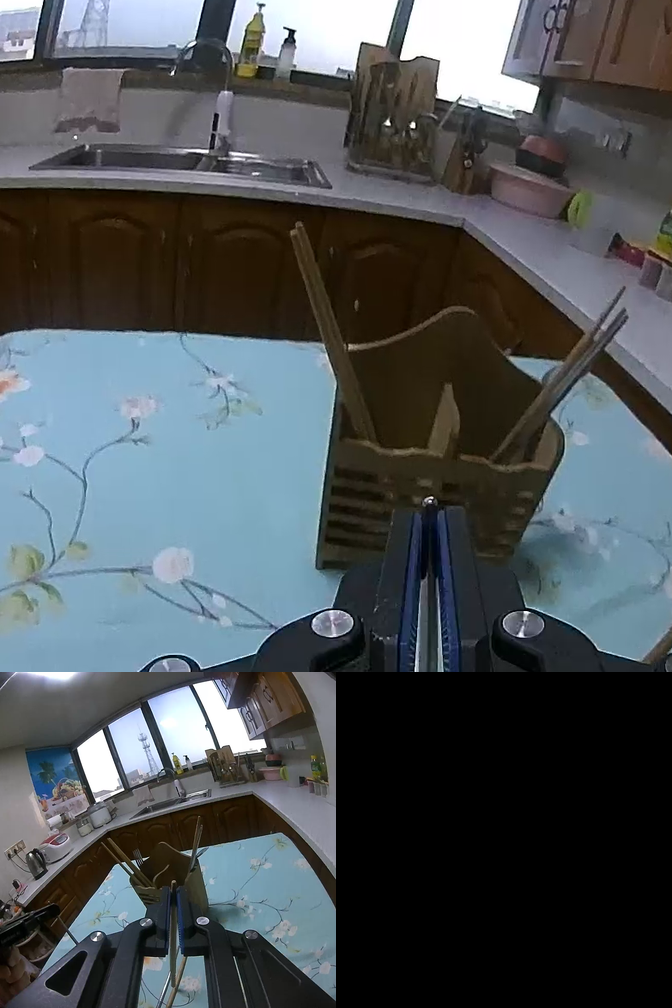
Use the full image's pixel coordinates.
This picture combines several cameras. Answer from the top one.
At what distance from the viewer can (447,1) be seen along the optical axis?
1.707 m

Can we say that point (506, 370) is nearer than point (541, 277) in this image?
Yes

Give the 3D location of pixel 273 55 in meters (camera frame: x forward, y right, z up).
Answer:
(1.673, -0.248, 0.983)

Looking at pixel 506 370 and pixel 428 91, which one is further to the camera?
pixel 428 91

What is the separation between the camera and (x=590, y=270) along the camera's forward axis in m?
1.108

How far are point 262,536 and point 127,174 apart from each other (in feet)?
3.550

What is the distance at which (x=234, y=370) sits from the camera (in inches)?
22.82

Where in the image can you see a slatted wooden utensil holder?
[439,485]

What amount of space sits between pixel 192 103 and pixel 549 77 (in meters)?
1.158

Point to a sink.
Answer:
(191, 164)

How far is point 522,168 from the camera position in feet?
5.347

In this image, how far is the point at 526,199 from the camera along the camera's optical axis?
1.611m

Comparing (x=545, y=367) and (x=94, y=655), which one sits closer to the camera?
(x=94, y=655)

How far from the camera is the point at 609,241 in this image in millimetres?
1272

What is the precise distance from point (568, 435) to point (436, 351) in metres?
0.309

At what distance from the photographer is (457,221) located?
134.6cm

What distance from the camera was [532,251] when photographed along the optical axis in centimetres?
114.4

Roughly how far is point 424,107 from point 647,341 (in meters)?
1.120

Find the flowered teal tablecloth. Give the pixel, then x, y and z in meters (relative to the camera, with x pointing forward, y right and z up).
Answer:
[104,513], at (0.367, -0.183, -0.130)

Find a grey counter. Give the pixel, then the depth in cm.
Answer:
[661,330], 83.0 cm

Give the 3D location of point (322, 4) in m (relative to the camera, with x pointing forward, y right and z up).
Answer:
(1.679, -0.099, 1.218)
